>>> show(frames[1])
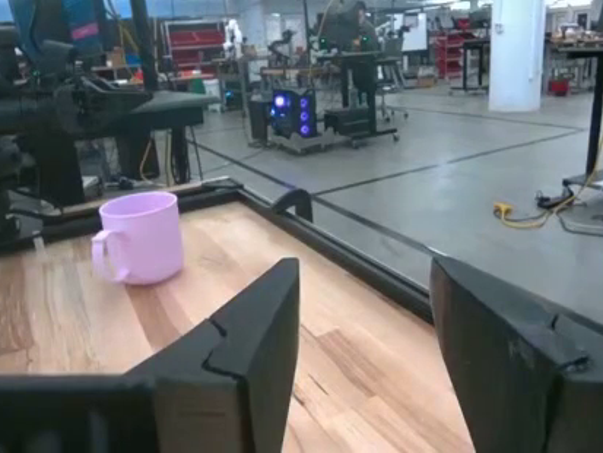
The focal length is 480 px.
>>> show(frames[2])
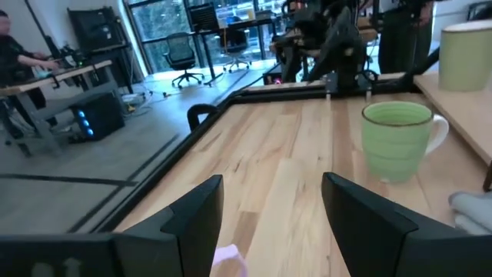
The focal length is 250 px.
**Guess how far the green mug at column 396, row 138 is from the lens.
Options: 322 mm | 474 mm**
322 mm

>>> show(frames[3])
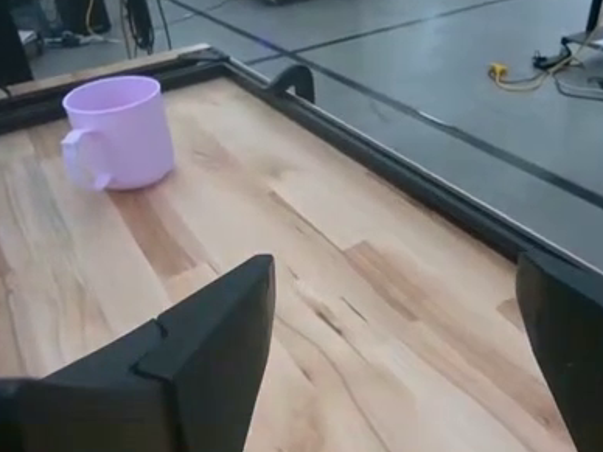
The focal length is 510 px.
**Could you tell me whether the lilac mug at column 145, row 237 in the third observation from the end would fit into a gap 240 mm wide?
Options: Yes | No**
Yes

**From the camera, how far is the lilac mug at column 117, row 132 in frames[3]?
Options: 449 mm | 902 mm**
449 mm

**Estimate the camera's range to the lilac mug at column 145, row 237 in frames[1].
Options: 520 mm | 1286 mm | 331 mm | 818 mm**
520 mm

